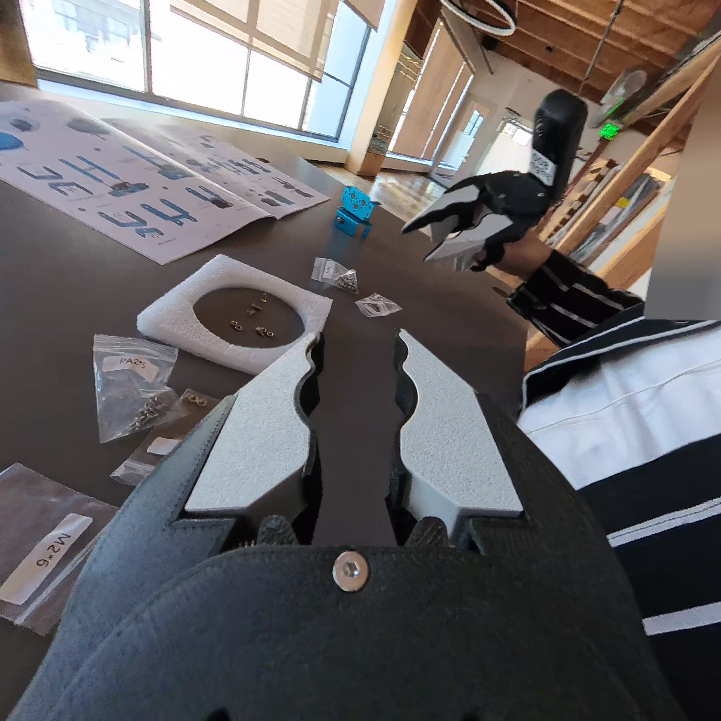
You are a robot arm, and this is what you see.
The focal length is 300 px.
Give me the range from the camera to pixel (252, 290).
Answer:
about 28.8 centimetres
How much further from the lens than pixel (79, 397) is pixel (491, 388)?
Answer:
about 16.7 centimetres
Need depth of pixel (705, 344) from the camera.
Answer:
about 21.5 centimetres
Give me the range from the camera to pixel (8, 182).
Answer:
about 26.1 centimetres
